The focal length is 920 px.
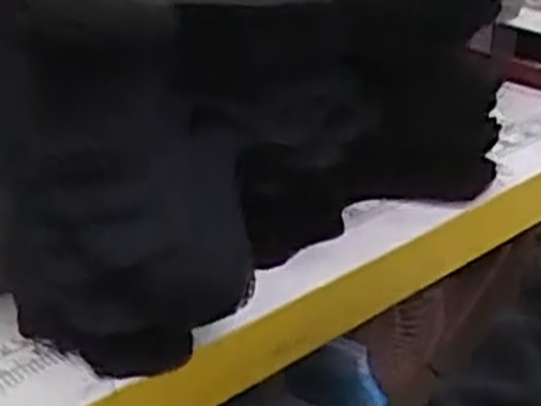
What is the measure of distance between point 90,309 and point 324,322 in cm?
13.6

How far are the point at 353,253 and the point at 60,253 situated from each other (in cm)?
17.4

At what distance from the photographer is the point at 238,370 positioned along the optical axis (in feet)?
1.367

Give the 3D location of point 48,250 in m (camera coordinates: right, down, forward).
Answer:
(-0.084, 0.018, 0.342)

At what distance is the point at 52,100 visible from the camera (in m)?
0.328

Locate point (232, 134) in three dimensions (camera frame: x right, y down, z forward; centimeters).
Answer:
(-1.7, -3.0, 40.1)

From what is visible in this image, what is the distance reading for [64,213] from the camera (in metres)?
0.342

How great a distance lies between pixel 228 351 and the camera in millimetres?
404

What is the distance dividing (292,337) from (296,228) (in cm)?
6.2

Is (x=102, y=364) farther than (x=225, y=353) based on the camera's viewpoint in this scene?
No

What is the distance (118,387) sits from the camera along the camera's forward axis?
1.173 ft

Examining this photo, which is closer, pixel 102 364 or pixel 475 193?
pixel 102 364

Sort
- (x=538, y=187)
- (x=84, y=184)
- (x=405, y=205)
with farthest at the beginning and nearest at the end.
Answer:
(x=538, y=187) > (x=405, y=205) > (x=84, y=184)

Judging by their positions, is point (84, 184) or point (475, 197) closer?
point (84, 184)

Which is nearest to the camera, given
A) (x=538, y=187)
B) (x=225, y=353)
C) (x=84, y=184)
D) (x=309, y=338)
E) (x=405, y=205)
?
(x=84, y=184)

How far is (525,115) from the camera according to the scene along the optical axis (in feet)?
2.065

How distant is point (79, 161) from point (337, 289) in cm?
16.7

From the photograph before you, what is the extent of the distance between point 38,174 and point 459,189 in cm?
27.4

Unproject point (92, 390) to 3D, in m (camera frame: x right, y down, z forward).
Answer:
(-0.071, 0.075, 0.356)

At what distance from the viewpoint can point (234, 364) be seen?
0.411 meters

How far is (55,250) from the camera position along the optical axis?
0.343 metres

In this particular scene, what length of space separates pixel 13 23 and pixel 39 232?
7.7 centimetres

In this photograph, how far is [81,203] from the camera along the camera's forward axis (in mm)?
342
